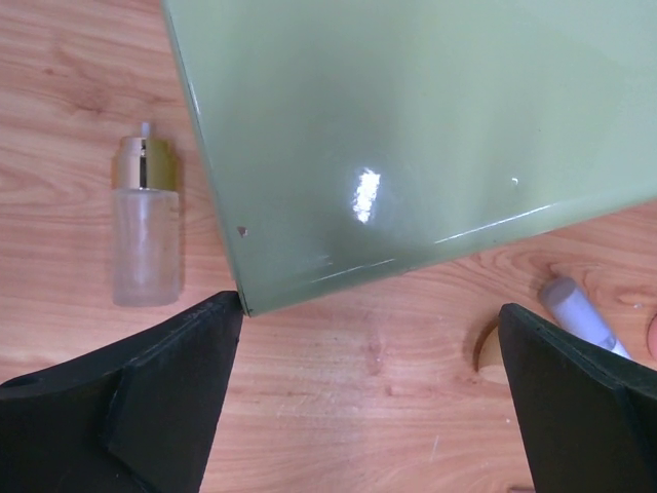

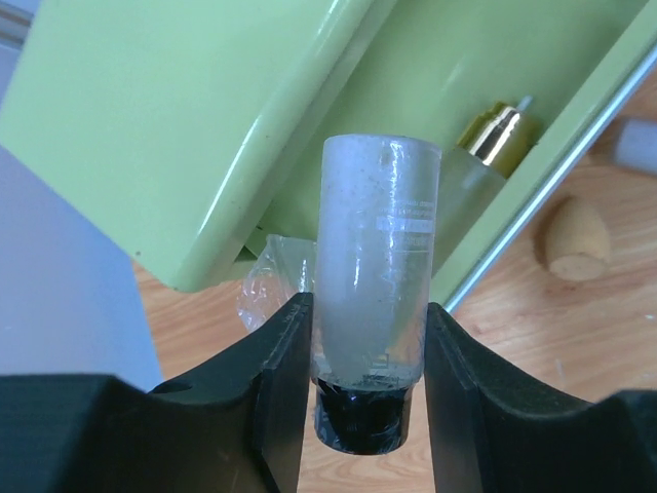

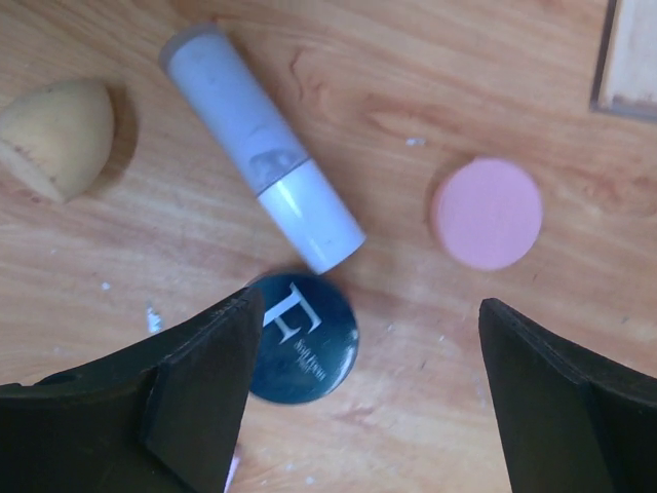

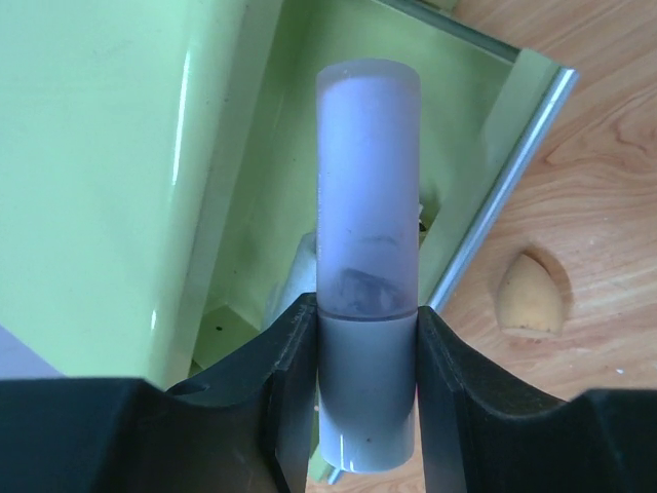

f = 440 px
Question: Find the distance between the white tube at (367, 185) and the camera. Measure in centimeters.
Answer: 11.5 cm

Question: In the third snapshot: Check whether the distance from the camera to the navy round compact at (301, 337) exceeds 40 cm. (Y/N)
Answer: N

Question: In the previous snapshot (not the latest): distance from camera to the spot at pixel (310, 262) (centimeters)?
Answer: 20.5 cm

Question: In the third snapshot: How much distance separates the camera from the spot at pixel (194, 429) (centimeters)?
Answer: 9.9 cm

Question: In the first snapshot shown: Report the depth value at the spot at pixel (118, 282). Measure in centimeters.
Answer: 27.1 cm

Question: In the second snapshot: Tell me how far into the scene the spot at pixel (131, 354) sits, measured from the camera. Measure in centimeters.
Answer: 49.8 cm

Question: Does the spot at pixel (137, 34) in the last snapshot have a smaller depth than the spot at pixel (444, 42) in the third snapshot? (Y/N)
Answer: Y

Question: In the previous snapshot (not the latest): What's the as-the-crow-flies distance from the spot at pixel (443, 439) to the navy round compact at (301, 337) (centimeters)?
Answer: 10.8 cm

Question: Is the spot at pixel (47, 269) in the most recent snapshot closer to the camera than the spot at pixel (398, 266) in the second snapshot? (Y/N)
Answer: N

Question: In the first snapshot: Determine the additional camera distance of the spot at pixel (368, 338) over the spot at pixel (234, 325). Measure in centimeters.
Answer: 19.1 cm

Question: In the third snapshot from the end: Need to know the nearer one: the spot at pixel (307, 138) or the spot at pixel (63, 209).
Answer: the spot at pixel (307, 138)

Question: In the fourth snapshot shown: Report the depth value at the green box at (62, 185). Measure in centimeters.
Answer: 22.1 cm

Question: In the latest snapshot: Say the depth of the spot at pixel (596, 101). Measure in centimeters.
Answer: 23.3 cm

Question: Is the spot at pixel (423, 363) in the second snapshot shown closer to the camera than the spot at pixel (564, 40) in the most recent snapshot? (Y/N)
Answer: Y

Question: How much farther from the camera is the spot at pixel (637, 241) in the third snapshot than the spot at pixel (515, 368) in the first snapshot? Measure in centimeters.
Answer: 10.7 cm

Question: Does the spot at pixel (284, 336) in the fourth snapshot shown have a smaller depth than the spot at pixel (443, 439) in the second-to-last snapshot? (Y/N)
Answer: Y

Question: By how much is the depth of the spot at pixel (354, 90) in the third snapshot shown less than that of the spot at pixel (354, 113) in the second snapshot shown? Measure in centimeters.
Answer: 6.6 cm

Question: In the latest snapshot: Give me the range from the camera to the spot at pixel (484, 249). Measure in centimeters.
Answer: 29.3 cm

